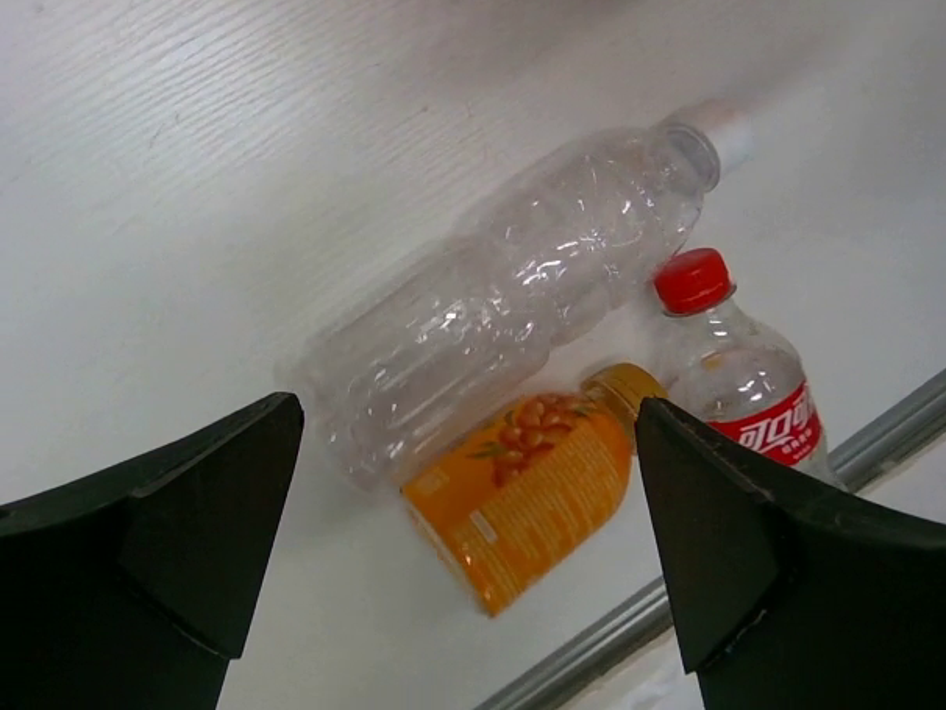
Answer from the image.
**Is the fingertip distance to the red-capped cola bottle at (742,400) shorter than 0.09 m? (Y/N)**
N

